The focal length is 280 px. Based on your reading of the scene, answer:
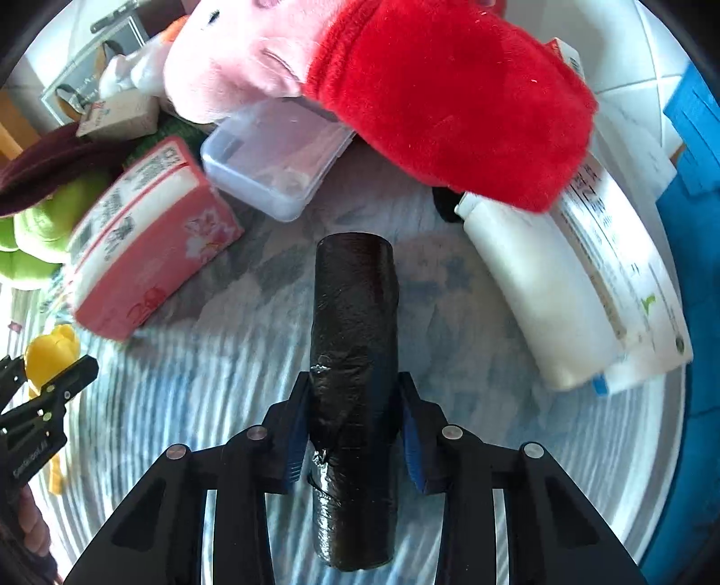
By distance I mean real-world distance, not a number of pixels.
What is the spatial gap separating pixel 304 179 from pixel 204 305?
4.10 inches

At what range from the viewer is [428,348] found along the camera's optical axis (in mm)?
151

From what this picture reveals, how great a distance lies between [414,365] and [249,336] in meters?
0.098

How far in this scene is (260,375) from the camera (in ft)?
0.497

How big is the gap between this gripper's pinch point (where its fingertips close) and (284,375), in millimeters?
47

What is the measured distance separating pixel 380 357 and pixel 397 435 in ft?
0.110

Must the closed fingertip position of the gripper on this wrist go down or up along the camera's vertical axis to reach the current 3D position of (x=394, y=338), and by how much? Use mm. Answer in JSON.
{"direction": "up", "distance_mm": 24}

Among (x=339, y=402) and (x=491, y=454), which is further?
(x=339, y=402)

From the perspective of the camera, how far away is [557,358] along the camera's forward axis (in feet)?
0.372

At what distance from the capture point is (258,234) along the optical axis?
0.179m

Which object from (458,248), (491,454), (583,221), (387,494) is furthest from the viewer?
(458,248)

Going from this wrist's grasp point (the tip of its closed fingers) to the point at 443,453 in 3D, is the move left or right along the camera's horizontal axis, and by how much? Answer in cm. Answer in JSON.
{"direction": "right", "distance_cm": 2.5}

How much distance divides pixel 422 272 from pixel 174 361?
17.2 cm

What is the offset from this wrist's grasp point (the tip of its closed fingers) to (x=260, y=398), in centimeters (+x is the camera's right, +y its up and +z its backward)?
(-5.5, -1.6, -1.9)

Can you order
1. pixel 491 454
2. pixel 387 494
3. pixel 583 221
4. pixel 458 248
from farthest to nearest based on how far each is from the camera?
1. pixel 458 248
2. pixel 583 221
3. pixel 387 494
4. pixel 491 454

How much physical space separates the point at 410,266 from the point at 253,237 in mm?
107

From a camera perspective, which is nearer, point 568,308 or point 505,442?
point 568,308

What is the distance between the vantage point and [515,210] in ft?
0.406

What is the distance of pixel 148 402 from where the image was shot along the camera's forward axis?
0.148 m

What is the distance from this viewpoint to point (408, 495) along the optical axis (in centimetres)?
12.6

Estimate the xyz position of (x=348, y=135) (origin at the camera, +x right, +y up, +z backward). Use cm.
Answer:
(-0.4, 9.7, -13.4)

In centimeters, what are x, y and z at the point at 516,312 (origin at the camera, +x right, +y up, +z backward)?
(9.1, -0.3, -13.7)

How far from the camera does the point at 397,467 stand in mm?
97

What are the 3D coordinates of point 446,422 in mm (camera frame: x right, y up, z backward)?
(31, -38, -84)

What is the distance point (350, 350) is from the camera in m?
0.103

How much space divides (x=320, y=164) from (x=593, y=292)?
0.161 m
